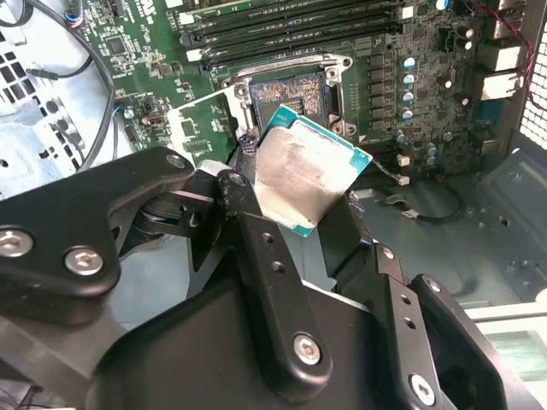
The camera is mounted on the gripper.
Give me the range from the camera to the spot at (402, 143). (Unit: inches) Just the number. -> 11.3
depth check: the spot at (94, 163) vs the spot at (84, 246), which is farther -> spot at (94, 163)
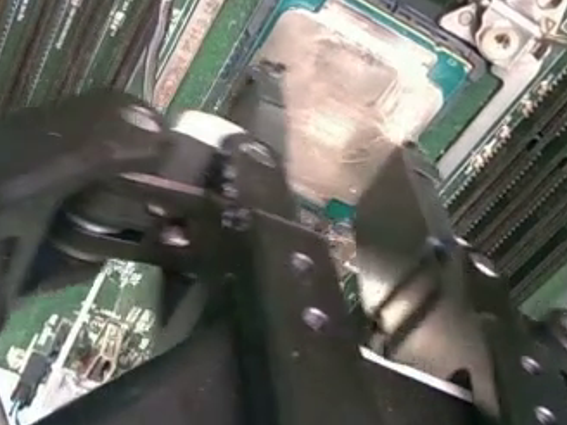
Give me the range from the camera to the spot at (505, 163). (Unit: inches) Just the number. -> 6.7
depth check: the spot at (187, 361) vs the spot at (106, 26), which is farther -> spot at (106, 26)
